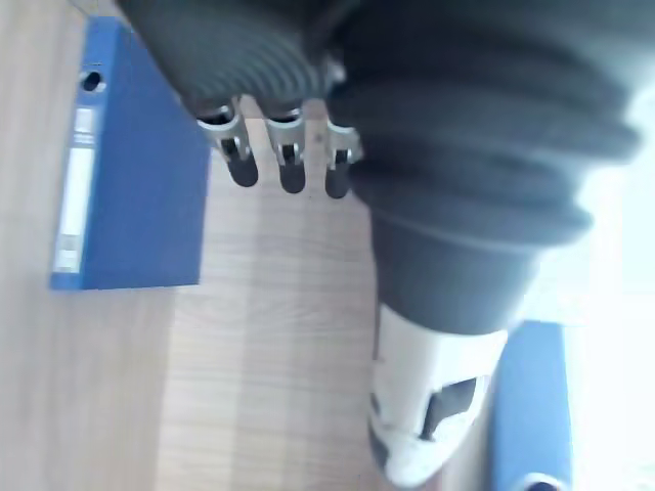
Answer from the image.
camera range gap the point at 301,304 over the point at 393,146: 17.0 inches
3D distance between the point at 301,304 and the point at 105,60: 14.6 inches
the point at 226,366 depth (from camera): 19.4 inches
